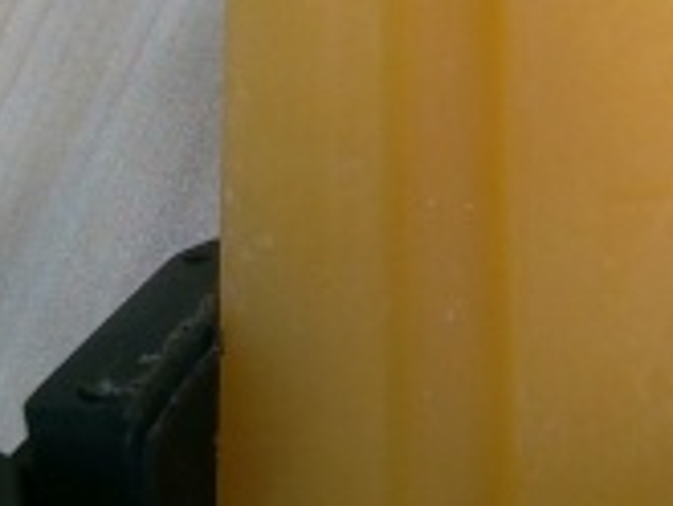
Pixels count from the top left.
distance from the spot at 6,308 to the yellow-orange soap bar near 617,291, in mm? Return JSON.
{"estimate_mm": 81}
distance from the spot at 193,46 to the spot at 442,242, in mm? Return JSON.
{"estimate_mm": 60}
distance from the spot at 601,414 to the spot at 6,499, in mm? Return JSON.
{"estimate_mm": 42}
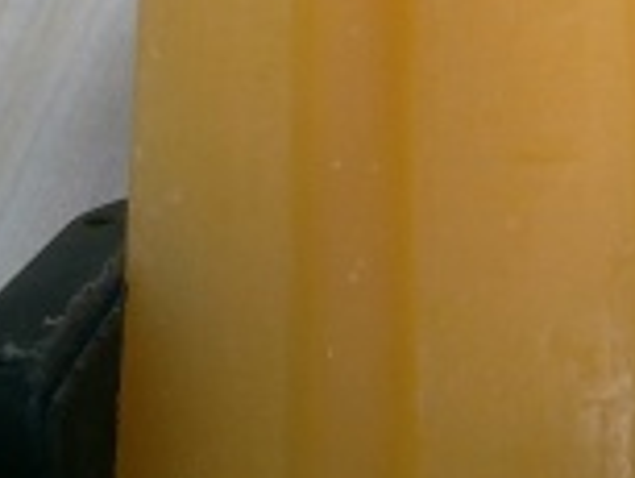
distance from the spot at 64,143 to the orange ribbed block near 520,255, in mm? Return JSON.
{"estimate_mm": 82}
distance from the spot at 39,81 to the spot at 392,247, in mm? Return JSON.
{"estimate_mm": 80}
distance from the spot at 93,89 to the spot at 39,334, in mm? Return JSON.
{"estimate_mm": 72}
